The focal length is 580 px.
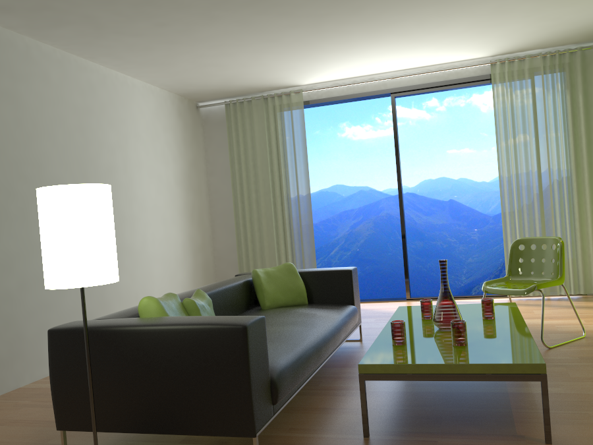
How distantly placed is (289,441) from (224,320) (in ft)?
2.30

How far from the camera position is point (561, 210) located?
20.4 ft

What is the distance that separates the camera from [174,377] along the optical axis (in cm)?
251

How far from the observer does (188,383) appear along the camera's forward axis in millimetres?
2488

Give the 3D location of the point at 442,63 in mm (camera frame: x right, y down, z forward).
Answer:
(1605, -1747, 6503)

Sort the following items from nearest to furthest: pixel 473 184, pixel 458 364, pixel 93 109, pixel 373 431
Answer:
1. pixel 458 364
2. pixel 373 431
3. pixel 93 109
4. pixel 473 184

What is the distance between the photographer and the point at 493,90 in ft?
21.1

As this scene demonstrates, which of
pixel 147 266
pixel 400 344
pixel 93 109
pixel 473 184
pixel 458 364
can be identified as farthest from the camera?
pixel 473 184

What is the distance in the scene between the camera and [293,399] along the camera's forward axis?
11.1ft

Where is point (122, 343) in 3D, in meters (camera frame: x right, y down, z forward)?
(-0.77, 0.54, 2.58)

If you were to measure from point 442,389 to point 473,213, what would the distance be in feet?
31.8

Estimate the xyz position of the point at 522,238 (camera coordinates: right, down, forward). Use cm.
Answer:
(181, 13, 474)

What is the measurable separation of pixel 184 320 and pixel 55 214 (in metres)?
0.73

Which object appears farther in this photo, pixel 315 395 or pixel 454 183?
pixel 454 183

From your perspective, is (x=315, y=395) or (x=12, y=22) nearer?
(x=315, y=395)

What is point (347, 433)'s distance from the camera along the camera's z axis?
2789mm

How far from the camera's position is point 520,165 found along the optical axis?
20.8 feet

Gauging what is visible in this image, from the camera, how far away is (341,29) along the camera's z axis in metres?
5.03

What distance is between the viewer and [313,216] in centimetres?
1300

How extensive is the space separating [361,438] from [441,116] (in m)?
10.9

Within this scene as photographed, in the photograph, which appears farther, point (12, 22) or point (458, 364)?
point (12, 22)

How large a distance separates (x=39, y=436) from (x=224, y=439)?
1053 millimetres

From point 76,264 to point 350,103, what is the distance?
37.3 feet
